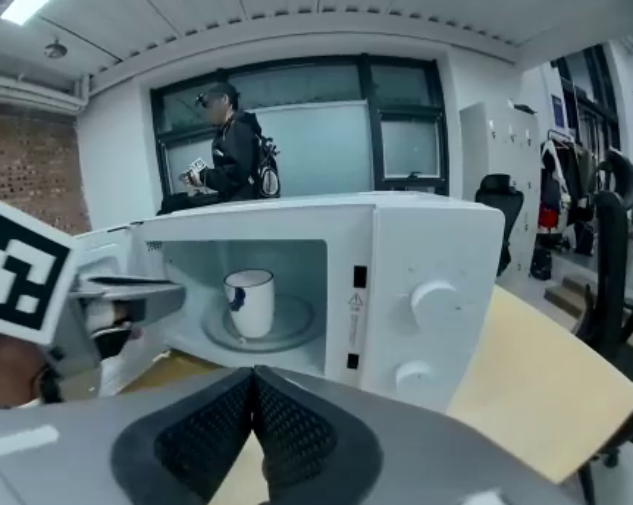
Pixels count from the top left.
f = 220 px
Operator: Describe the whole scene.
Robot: A white microwave stands open on a light wooden table, with a cup inside it and gripper jaws in the foreground. Behind it, a person in a cap and dark clothes stands near a large dark-framed window. The room also has a brick wall on the left, and black chairs and hanging clothes on the right.
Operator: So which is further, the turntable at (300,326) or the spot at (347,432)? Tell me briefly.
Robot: My answer is the turntable at (300,326).
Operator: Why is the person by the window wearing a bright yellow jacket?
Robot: The person by the window is wearing a dark jacket, not a bright yellow one.
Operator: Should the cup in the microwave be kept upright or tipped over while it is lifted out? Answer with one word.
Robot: Upright
